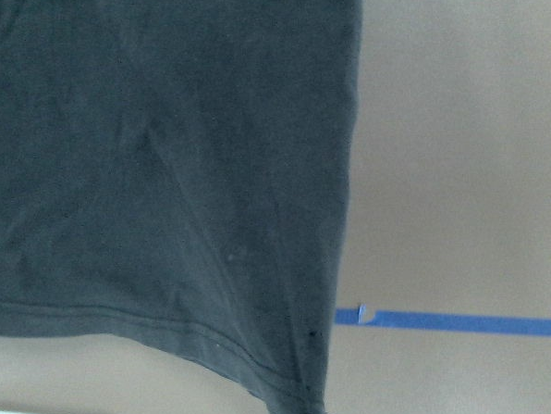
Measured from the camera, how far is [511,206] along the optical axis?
0.784 feet

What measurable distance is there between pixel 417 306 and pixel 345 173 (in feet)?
0.286

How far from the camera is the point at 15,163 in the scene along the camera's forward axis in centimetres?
27.4

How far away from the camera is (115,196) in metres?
0.263

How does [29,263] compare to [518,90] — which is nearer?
[518,90]

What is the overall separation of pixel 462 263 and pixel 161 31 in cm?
22.4

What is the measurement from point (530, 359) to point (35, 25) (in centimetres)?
35.9

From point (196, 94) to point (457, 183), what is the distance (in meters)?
0.159

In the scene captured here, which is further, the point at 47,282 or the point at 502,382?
the point at 47,282

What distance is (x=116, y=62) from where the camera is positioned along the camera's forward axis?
26.5cm

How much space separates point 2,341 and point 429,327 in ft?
0.894

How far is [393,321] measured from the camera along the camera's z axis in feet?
0.814

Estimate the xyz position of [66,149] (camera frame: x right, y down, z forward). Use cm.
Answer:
(-13.2, -3.6, 27.0)

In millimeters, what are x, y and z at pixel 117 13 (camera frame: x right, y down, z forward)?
(-96, -118, 263)

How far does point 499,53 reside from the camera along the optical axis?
240 millimetres

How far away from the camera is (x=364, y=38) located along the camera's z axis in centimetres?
25.0

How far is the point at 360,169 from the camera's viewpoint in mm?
250

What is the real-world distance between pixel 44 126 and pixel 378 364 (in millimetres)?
253

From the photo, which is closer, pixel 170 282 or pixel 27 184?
pixel 170 282

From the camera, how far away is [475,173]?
24.2 centimetres

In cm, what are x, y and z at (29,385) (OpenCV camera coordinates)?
(-16.2, 11.7, 28.0)
